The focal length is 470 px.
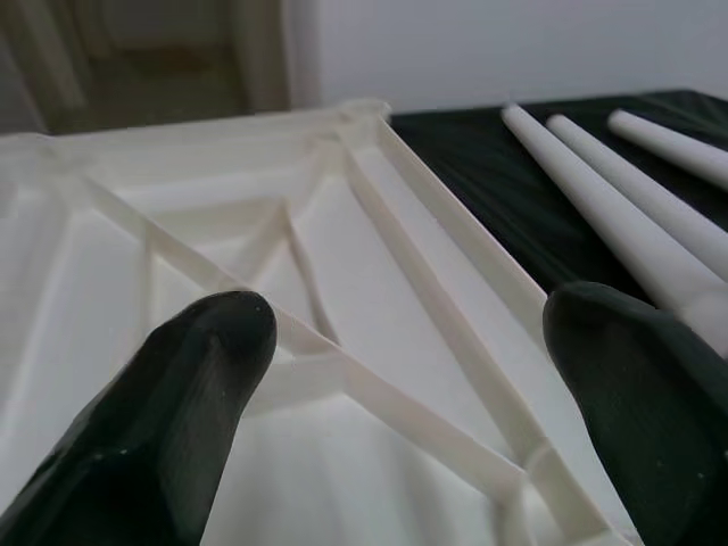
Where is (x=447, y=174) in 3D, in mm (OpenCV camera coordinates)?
(66, -85, 384)

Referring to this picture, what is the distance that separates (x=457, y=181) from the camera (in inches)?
14.78

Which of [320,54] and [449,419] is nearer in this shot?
[449,419]

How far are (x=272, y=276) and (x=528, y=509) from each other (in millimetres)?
176

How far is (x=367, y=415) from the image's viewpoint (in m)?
0.20

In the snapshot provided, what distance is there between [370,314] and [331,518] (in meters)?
0.11

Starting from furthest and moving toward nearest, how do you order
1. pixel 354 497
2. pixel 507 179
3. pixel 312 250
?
1. pixel 507 179
2. pixel 312 250
3. pixel 354 497

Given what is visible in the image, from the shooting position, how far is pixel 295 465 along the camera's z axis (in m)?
0.19

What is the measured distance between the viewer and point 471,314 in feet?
0.77

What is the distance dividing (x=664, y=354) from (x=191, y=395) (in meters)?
0.07

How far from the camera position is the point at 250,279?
0.26 metres

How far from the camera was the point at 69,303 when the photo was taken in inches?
9.65

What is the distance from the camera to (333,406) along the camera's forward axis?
207 millimetres

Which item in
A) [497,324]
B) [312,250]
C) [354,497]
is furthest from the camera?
[312,250]

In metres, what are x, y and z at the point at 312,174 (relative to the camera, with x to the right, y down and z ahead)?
(-0.044, -0.079, 0.356)

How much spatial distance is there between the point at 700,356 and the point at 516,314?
16.9 cm

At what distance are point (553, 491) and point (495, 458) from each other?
0.076ft

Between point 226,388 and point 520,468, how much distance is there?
0.459ft

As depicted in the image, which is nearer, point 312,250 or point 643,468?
point 643,468

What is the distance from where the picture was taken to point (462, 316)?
9.14 inches

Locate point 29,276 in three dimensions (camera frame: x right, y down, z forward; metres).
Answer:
(-0.189, 0.000, 0.252)

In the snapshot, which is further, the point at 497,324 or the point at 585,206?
the point at 585,206

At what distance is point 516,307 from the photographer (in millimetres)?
234
